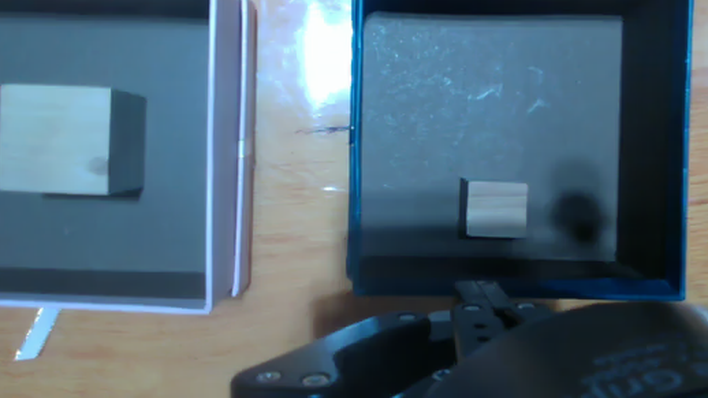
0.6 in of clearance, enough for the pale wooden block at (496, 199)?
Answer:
no
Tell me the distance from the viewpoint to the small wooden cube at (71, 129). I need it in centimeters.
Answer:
27.8 cm
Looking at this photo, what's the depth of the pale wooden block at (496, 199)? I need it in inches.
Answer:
11.8 in
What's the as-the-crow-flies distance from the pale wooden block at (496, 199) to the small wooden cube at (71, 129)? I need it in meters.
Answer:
0.199 m
